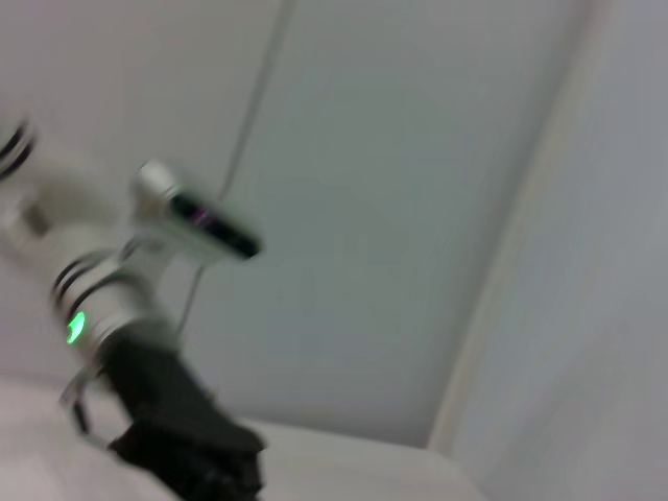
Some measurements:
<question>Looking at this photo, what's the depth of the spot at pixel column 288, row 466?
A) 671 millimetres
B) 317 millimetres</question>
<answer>A)</answer>
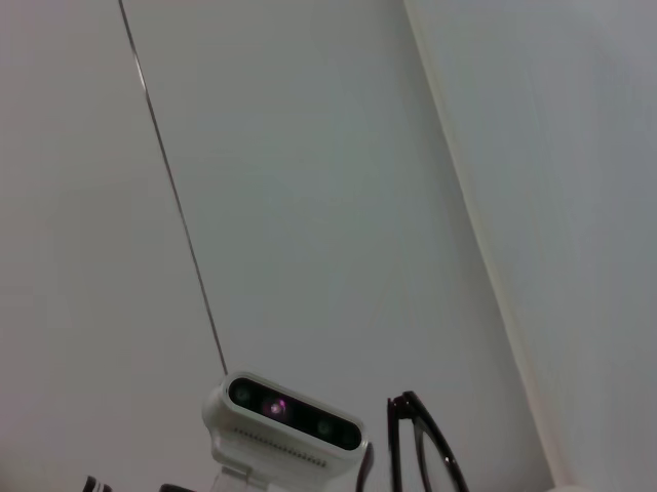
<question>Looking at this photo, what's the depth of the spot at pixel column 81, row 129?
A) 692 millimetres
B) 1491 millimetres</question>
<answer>A)</answer>
